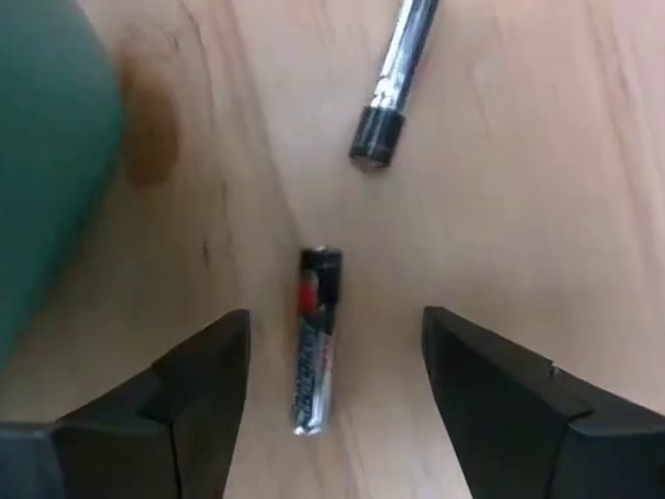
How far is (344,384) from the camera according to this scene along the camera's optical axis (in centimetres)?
11.0

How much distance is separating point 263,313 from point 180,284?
0.022 meters

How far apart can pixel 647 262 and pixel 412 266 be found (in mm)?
54

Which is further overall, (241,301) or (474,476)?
(241,301)

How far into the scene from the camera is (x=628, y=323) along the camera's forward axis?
0.109 m

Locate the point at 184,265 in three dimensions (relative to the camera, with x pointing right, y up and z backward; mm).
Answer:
(-37, -4, -110)

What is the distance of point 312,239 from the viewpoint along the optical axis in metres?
0.109

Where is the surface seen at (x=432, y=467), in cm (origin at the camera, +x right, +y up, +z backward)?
(2.4, -5.3, -11.0)

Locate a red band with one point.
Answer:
(308, 293)

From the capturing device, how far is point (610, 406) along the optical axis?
65mm

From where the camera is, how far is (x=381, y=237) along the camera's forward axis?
10.9cm

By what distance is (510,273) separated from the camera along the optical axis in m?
0.109

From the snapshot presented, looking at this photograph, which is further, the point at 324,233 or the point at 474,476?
the point at 324,233

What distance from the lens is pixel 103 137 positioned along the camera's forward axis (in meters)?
0.100

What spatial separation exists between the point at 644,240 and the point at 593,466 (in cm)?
7.2

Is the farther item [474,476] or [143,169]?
[143,169]

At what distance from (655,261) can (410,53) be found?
74mm

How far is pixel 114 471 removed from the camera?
0.041 meters
